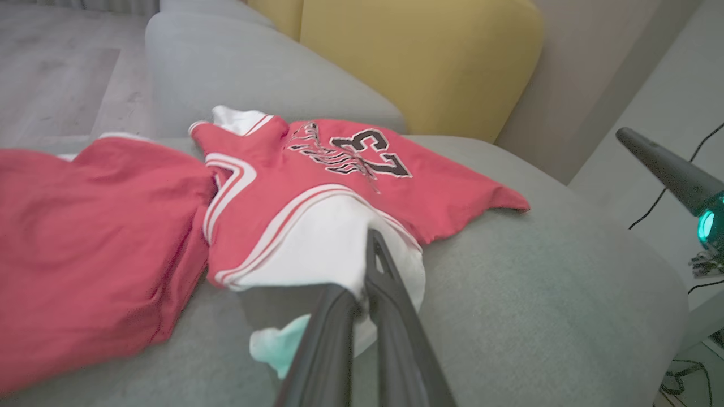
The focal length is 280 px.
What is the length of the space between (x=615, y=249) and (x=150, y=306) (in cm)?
52.8

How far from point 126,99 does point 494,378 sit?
5.109ft

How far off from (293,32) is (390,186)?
1527 mm

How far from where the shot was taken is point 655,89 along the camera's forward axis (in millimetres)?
756

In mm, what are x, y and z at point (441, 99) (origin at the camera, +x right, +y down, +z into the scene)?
(209, -307, 724)

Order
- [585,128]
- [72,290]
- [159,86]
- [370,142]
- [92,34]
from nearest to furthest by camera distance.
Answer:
[72,290]
[370,142]
[159,86]
[585,128]
[92,34]

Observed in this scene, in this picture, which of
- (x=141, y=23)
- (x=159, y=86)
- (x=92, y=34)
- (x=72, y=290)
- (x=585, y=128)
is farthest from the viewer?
(x=141, y=23)

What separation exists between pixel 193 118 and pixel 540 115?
89.5 cm

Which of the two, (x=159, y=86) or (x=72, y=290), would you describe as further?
(x=159, y=86)

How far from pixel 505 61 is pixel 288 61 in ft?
1.869

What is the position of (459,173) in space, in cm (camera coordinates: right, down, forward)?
(12.7, -5.6, 35.9)

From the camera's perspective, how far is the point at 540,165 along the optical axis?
82.8cm

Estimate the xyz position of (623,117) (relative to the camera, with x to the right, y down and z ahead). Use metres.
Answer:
(0.813, -0.307, 0.825)

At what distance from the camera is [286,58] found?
2.560 ft

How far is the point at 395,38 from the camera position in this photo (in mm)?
821

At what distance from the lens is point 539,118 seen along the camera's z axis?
0.805m

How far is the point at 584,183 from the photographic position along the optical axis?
947 mm

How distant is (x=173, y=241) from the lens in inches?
6.59

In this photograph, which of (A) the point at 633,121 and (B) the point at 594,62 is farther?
(A) the point at 633,121

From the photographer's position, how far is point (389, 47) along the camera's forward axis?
0.846m

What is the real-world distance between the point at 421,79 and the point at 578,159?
1.912ft

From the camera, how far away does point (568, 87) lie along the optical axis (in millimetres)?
732

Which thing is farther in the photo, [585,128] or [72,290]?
[585,128]
